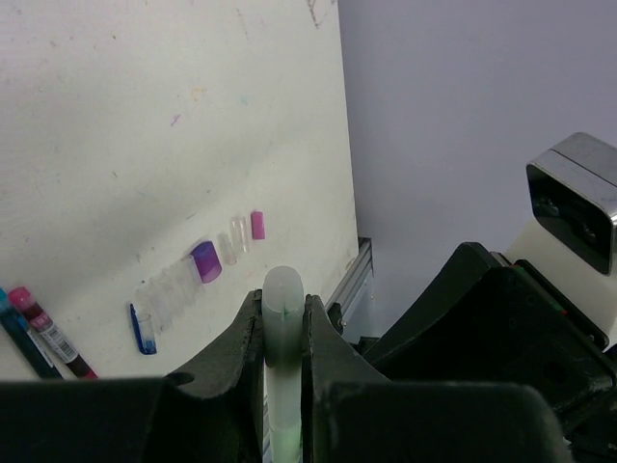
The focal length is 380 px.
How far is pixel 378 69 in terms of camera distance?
0.636 m

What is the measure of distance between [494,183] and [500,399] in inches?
27.19

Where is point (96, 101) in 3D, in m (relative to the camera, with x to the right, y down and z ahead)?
(-0.144, -0.088, 0.246)

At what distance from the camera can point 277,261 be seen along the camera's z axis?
1.581 feet

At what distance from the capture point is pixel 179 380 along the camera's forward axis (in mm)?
67

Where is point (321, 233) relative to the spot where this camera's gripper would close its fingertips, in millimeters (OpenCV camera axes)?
(19, -25, 452)

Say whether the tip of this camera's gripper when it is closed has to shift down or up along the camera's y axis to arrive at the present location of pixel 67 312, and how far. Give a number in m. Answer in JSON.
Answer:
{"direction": "down", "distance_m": 0.026}

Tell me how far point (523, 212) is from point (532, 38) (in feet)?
0.904

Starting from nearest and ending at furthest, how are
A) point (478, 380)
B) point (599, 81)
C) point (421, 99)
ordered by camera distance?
point (478, 380) < point (599, 81) < point (421, 99)

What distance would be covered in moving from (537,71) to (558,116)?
0.245ft

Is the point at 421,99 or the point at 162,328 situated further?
the point at 421,99

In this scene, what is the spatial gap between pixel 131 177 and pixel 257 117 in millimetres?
179

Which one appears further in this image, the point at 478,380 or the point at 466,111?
the point at 466,111

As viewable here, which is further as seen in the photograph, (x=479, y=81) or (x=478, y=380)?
(x=479, y=81)

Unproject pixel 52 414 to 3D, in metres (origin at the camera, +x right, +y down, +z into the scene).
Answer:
(-0.022, 0.015, 0.031)

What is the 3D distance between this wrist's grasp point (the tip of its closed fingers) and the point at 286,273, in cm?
2.4

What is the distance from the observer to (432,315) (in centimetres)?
18.0

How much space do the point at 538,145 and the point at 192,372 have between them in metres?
0.664

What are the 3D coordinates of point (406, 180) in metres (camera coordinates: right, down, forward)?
(0.174, -0.102, 0.712)

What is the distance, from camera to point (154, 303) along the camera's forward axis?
30.2cm

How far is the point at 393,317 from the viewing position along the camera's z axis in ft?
2.915

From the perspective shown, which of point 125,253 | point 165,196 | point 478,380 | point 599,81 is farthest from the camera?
point 599,81

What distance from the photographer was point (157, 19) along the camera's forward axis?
0.283 m

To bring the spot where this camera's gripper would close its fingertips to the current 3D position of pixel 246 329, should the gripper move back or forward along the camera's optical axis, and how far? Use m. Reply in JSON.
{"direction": "back", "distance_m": 0.043}

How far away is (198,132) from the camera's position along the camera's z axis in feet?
1.093

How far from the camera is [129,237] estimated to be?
0.915 feet

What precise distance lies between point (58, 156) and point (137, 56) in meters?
0.097
